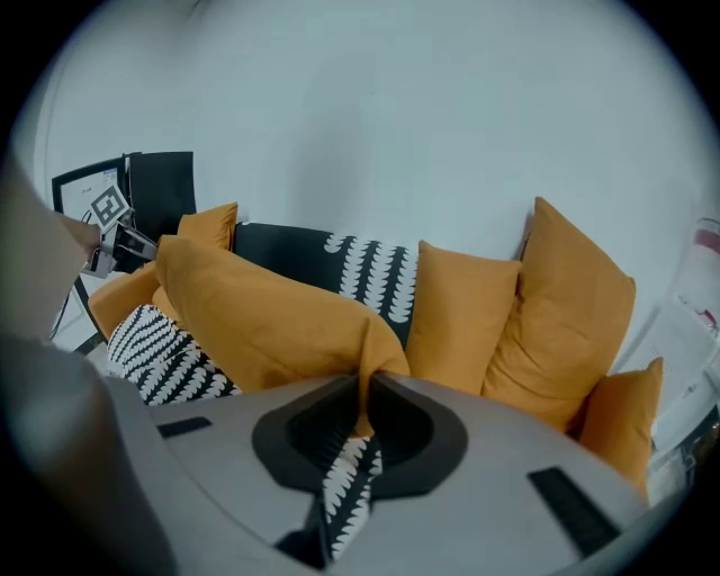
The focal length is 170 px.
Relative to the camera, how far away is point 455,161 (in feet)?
0.899

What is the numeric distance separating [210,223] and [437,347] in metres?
0.738

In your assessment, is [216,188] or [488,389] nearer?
[488,389]

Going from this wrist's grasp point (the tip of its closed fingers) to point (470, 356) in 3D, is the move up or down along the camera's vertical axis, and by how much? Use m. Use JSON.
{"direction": "down", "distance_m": 0.050}

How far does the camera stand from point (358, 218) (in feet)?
1.305

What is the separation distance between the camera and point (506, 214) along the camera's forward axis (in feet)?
0.903

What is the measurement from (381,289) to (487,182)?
0.321 meters

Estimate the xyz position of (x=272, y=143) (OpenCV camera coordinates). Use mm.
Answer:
(-270, -439, 378)

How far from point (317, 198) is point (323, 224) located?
0.233ft

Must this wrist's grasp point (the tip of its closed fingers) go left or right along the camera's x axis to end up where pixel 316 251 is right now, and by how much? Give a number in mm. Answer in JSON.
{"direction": "left", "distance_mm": 110}

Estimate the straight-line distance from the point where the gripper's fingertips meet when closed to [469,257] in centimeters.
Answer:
25.8

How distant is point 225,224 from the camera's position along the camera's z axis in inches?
18.09

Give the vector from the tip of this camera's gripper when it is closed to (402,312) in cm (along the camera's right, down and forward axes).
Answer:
(9.0, -0.6, 25.1)

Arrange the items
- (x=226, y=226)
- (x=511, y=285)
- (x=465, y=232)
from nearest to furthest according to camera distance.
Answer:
(x=511, y=285), (x=465, y=232), (x=226, y=226)

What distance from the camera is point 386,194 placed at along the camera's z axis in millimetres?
352

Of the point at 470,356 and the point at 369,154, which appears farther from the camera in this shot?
the point at 369,154

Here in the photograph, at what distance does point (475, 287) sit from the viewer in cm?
24.0

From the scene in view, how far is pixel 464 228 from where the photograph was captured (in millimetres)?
322

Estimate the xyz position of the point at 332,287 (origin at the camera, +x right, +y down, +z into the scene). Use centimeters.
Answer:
(-7.4, -0.7, 40.5)

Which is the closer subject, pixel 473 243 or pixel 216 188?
pixel 473 243

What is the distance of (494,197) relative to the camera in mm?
273

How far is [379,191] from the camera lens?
355mm

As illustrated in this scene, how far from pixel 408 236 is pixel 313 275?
0.250 metres

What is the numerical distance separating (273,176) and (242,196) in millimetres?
183

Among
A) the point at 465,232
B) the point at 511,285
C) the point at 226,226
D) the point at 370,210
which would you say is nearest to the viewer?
the point at 511,285

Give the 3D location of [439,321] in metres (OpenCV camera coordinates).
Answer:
(0.113, 0.046, 0.240)

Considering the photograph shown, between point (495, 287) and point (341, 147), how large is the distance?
441 millimetres
